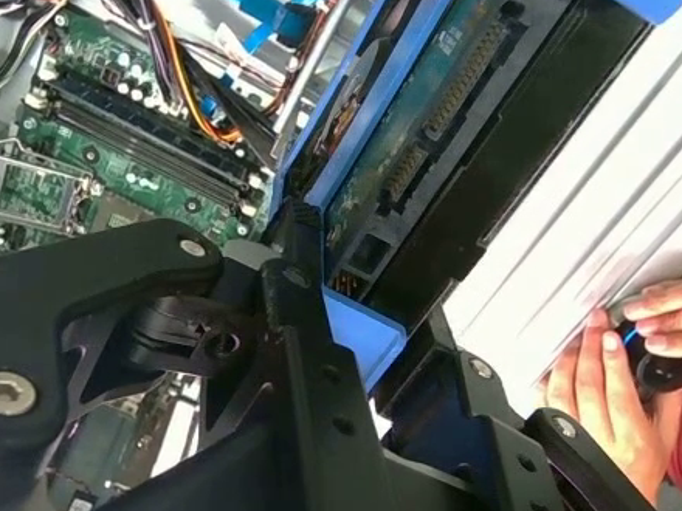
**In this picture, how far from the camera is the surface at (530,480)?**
about 87 mm

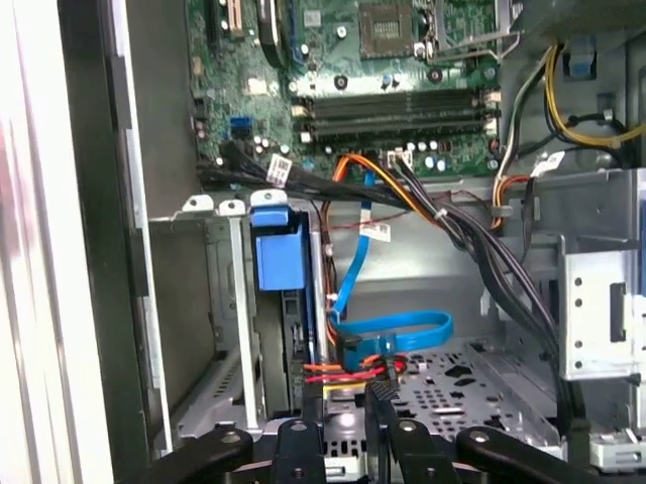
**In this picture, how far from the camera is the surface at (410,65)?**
about 321 mm

